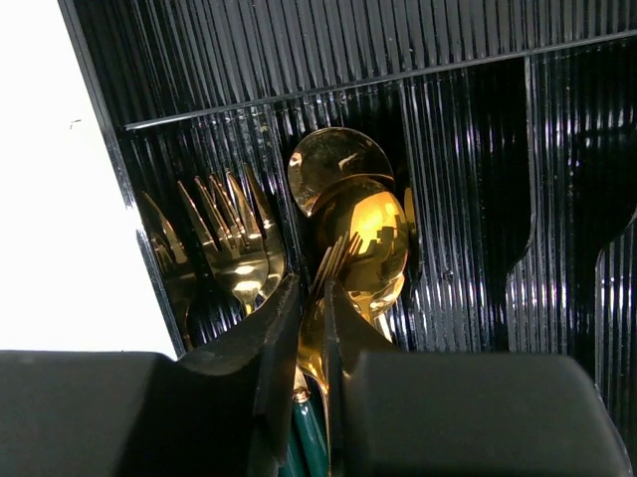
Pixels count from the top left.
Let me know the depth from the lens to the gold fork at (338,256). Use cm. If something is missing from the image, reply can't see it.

14.7 cm

